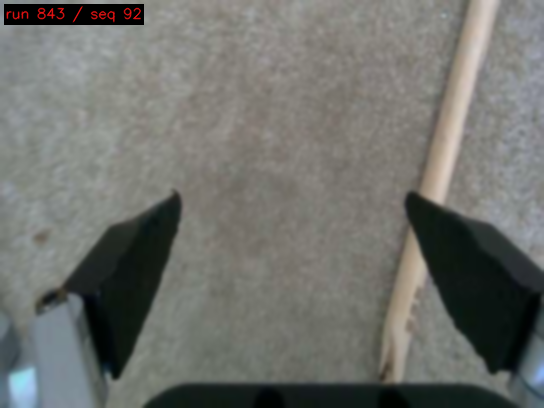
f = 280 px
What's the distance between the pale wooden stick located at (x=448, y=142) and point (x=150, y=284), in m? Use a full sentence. The segment joining the pale wooden stick located at (x=448, y=142) and point (x=150, y=284) has a length of 0.171 meters.
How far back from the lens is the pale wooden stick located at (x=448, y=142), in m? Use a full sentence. The distance between the camera and the pale wooden stick located at (x=448, y=142) comes out to 0.164 meters.
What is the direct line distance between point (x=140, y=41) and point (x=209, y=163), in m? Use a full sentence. Point (x=140, y=41) and point (x=209, y=163) are 0.083 meters apart.
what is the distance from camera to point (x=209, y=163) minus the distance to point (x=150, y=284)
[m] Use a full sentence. Point (x=209, y=163) sits deeper in the scene than point (x=150, y=284), by 0.089 meters.
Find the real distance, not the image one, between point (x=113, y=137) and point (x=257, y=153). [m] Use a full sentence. The distance from point (x=113, y=137) to point (x=257, y=153) is 0.099 meters.
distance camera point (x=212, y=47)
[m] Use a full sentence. Point (x=212, y=47) has a depth from the camera of 0.188 meters.
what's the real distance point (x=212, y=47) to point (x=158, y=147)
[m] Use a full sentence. The distance separating point (x=212, y=47) and point (x=158, y=147) is roughly 0.064 meters.
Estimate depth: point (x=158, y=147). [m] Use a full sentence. Point (x=158, y=147) is at a depth of 0.185 meters.
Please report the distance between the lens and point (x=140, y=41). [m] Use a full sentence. Relative to the camera, point (x=140, y=41) sits at a depth of 0.190 meters.
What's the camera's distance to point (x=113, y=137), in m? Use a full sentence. Looking through the camera, point (x=113, y=137) is about 0.185 meters away.
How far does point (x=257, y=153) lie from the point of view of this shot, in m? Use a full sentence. The distance between the lens and point (x=257, y=153) is 0.183 meters.
